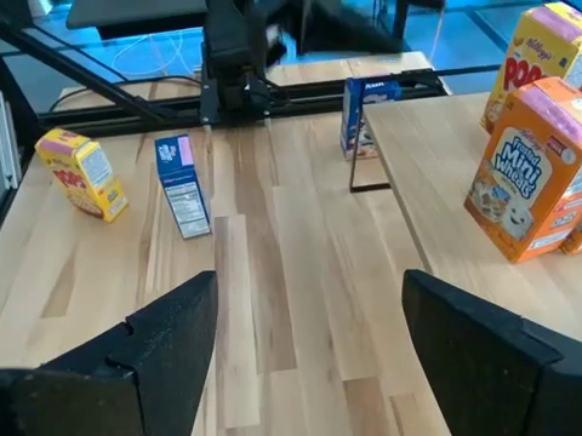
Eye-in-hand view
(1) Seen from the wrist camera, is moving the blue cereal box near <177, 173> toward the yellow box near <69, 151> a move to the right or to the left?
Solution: left
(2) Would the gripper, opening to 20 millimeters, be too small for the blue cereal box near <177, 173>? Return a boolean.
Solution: true
